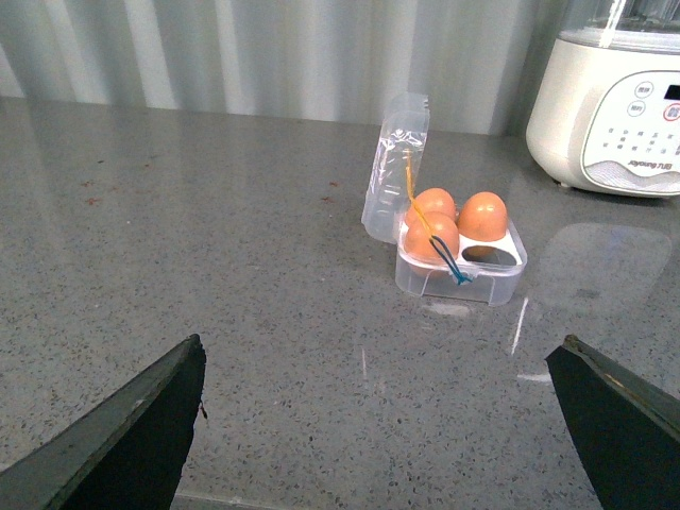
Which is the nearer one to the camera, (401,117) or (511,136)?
(401,117)

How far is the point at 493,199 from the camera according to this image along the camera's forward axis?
0.35 m

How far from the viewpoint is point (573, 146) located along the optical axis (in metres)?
0.50

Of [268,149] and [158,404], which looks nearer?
[158,404]

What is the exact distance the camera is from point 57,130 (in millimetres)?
658

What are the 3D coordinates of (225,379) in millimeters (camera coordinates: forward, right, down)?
(258, -69, 72)

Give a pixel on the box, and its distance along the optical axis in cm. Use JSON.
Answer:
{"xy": [453, 283], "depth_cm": 32.4}

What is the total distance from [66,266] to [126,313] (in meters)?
0.10

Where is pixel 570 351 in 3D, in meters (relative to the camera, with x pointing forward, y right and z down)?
(0.094, 0.051, 0.020)

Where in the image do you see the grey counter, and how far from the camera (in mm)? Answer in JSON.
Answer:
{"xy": [214, 267], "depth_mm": 359}

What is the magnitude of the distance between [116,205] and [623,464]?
1.563 feet

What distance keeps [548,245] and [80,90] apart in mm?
836

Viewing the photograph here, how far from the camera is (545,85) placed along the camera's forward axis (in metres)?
0.55

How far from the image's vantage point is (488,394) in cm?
25.8

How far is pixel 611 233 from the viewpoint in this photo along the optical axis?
450 millimetres

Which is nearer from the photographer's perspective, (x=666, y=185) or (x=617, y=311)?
(x=617, y=311)

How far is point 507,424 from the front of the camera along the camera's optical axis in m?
0.24

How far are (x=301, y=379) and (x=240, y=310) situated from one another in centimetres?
8.0

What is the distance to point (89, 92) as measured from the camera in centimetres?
78.2
